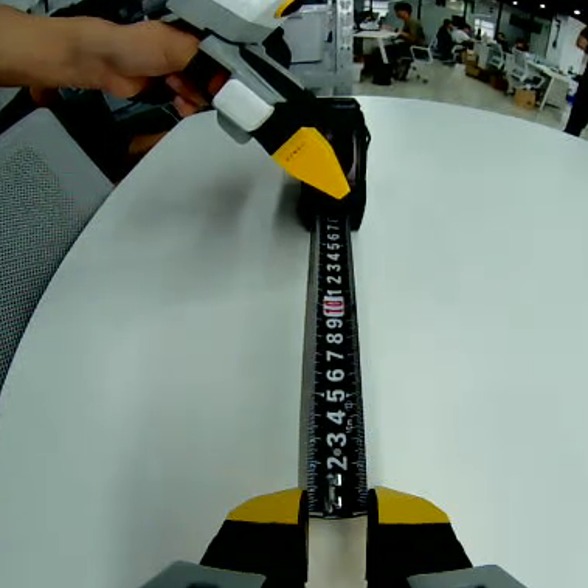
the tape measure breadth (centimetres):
2.3
